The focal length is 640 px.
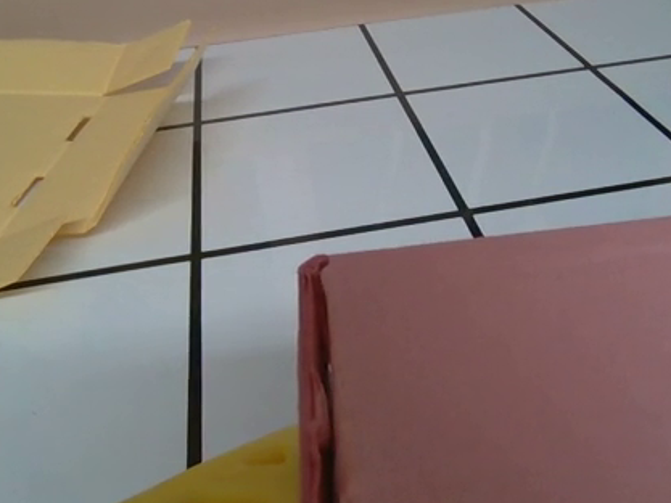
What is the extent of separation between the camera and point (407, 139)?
0.914ft

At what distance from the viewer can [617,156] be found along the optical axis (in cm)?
25.7

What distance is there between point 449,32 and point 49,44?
0.731ft

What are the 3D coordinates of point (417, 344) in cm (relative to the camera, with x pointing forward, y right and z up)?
(7.3, 0.9, -1.1)

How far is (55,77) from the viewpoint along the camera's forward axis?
32.3 centimetres

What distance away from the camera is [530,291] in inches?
3.09

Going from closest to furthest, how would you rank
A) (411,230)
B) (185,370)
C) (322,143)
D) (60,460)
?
(60,460) → (185,370) → (411,230) → (322,143)

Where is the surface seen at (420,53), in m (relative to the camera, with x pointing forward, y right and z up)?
(0.346, 0.047, 0.109)

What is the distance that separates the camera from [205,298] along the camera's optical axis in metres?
0.212

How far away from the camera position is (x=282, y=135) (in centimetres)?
28.9

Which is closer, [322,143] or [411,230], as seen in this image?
[411,230]

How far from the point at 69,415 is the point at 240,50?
25.1cm

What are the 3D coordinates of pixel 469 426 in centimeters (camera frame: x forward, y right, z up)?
(6.5, 1.4, -1.8)

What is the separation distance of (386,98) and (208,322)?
15.8 centimetres

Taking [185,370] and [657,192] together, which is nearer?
[185,370]

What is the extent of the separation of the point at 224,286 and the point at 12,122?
16.6 cm

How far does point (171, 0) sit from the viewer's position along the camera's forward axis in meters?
0.396

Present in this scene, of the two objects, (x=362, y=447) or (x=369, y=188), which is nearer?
(x=362, y=447)

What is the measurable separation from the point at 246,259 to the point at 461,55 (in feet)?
0.615

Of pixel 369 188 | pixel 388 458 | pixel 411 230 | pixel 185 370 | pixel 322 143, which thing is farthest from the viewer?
pixel 322 143

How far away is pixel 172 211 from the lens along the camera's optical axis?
0.823ft

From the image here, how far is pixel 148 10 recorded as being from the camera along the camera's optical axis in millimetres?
397
